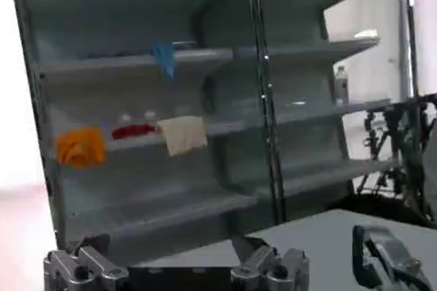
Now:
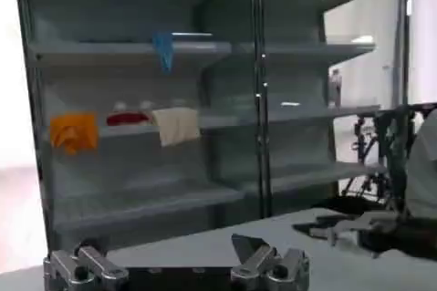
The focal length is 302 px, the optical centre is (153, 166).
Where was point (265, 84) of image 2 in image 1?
[269, 85]
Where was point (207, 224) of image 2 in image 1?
[221, 233]
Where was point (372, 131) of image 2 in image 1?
[383, 126]
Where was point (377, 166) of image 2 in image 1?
[391, 161]
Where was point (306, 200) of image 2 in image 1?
[320, 200]
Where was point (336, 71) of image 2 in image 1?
[341, 68]
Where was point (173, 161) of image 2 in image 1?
[182, 170]
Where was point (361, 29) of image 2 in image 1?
[363, 24]
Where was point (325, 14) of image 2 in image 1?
[324, 11]
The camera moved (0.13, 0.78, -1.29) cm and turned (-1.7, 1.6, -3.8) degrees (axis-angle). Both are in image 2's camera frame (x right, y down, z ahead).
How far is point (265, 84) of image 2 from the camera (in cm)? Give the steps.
Match in image 1: (269, 85)
Lens distortion: small
Corrected for the turn = (269, 85) rotated by (1.7, -1.6, 3.8) degrees = (266, 84)
Disparity in x = 266 - 265 = 1 px, too small to triangulate
Depth ≈ 131.5 cm
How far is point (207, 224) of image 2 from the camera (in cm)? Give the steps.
Match in image 1: (221, 233)
Lens distortion: small
Corrected for the turn = (221, 233) rotated by (1.7, -1.6, 3.8) degrees = (208, 227)
Disparity in y = 227 - 224 = 3 px, too small to triangulate
Depth ≈ 178.8 cm
